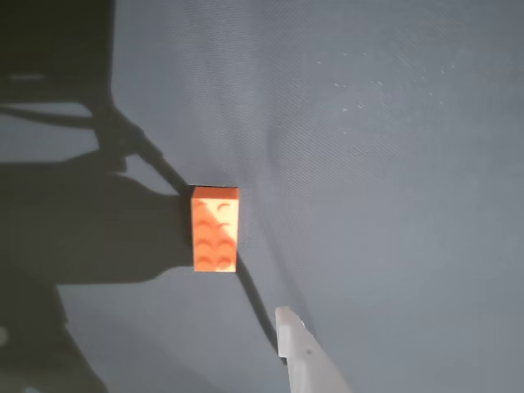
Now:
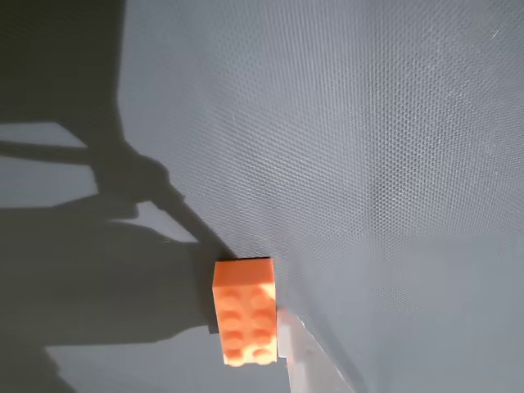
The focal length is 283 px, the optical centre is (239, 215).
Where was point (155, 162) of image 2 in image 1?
[143, 123]
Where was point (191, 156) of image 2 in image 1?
[170, 120]
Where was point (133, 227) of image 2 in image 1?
[122, 177]
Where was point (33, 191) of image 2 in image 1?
[46, 143]
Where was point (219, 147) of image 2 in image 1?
[192, 114]
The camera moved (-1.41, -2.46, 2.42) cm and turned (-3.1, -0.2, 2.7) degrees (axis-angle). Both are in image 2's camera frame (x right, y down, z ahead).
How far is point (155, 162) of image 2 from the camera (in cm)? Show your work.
In image 1: (143, 123)
Lens distortion: small
Without the rotation = (143, 123) rotated by (3.1, 0.2, -2.7) degrees = (138, 111)
Disparity in y = 111 - 162 = -51 px
Pixels from centre = 111 - 215 = -104 px
Depth = (focal length * move down - pixels from centre * move ahead) / disparity = (283 * (-2.46) - (-104) * 2.42) / (-51) = (-696.18 - (-251.68)) / (-51) = -444.5 / (-51) = 8.7 cm
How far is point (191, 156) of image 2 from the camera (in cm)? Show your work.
In image 1: (170, 120)
Lens distortion: small
Without the rotation = (170, 120) rotated by (3.1, 0.2, -2.7) degrees = (165, 106)
Disparity in y = 106 - 156 = -50 px
Pixels from centre = 106 - 215 = -109 px
Depth = (focal length * move down - pixels from centre * move ahead) / disparity = (283 * (-2.46) - (-109) * 2.42) / (-50) = (-696.18 - (-263.78)) / (-50) = -432.4 / (-50) = 8.6 cm
